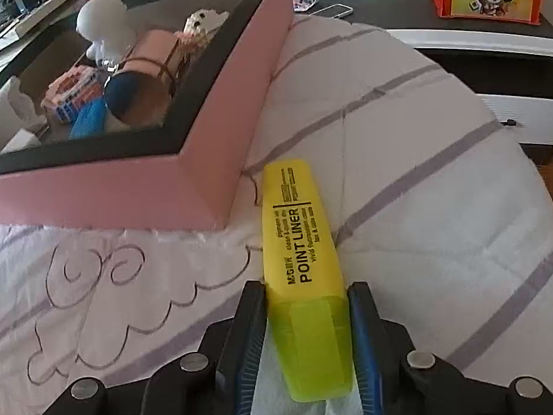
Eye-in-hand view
To pick up the yellow highlighter at pixel (309,315), how wide is it across?
A: 1.0 centimetres
B: 2.3 centimetres
C: 0.5 centimetres
D: 0.2 centimetres
B
How far does the pink box at pixel (170,176) lie from the point of view of this shot?
A: 13.3 centimetres
B: 2.7 centimetres
C: 7.8 centimetres
D: 4.6 centimetres
A
